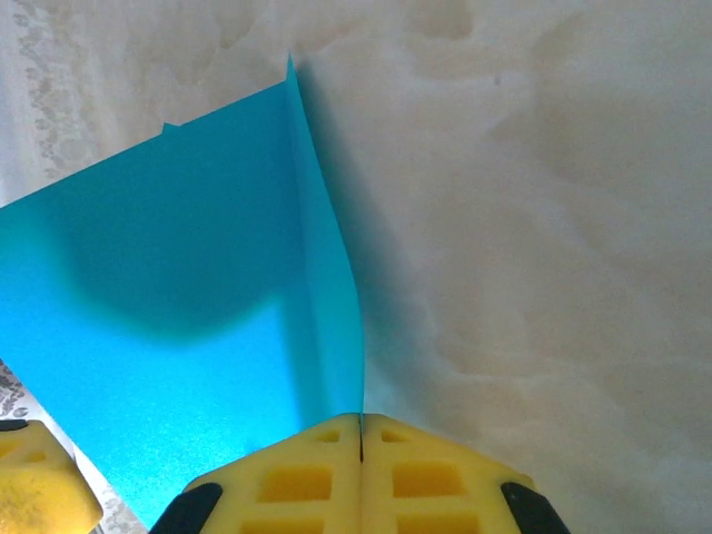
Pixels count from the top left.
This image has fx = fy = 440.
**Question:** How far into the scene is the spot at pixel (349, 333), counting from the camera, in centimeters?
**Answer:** 10.1 centimeters

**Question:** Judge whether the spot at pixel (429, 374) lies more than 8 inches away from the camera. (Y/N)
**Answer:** N

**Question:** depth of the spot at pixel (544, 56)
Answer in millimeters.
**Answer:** 65 millimeters

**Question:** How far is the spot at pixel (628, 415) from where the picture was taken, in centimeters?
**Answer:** 6.5 centimeters

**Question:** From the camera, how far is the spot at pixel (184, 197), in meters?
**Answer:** 0.100 meters

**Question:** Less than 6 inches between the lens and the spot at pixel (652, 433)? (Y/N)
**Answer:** Y

